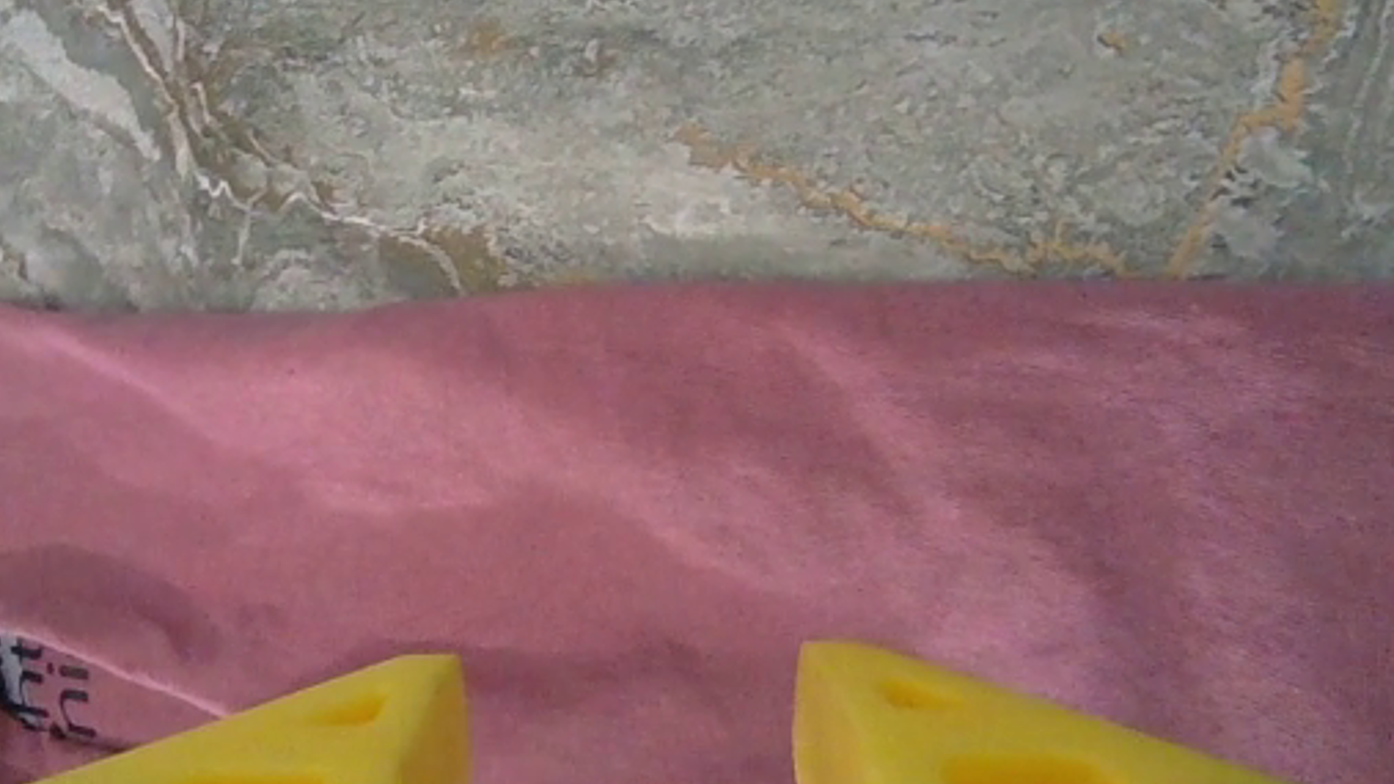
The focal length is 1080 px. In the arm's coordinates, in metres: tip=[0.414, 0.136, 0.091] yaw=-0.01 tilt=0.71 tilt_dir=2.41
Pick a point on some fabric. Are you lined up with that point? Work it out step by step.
Fabric: at (1194, 513)
Where the gripper would land if it went straight down: (894, 543)
Gap right in the picture ≈ 0.038 m
Gap up in the picture ≈ 0.007 m
Picture right, in the arm's axes = (cos(yaw), sin(yaw)) = (cos(-0.01), sin(-0.01)) = (1.000, -0.010)
Picture up, in the arm's axes = (-sin(yaw), cos(yaw)) = (0.010, 1.000)
Move = gap right × picture right + gap up × picture up = 0.038 × (1.000, -0.010) + 0.007 × (0.010, 1.000) = (0.038, 0.007) m
Target = tip + move = (0.414, 0.136) + (0.038, 0.007) = (0.452, 0.143) m
Distance to move = √(0.038² + 0.007²) = 0.039 m
Lined up (within 0.02 m)? 0.039 ≥ 0.02, so no
